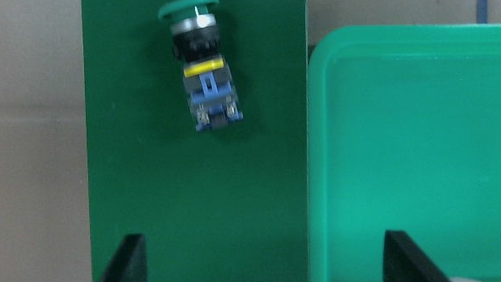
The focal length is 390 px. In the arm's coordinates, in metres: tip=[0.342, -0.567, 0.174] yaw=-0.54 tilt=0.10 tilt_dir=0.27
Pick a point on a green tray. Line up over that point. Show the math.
Green tray: at (404, 98)
Where the gripper would land: (241, 182)
Offset right in the image ≈ 0.150 m
Offset up in the image ≈ 0.055 m
Image right, in the arm's axes = (cos(yaw), sin(yaw)) = (cos(-0.54), sin(-0.54)) = (0.858, -0.514)
Image up, in the arm's axes = (-sin(yaw), cos(yaw)) = (0.514, 0.858)
Move = offset right · image right + offset up · image up = 0.150 · (0.858, -0.514) + 0.055 · (0.514, 0.858) = (0.157, -0.030) m
New position = tip + move = (0.342, -0.567) + (0.157, -0.030) = (0.499, -0.597) m
Length of the move = √(0.157² + (-0.030)²) = 0.160 m
Lined up to begin with (within 0.02 m)? 0.160 ≥ 0.02, so no
